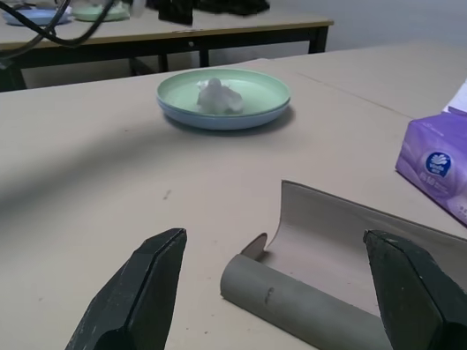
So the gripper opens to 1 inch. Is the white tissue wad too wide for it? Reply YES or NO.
YES
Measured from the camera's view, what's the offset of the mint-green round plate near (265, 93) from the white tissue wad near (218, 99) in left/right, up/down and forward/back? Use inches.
2.6 inches right; 1.5 inches up; 3.4 inches forward
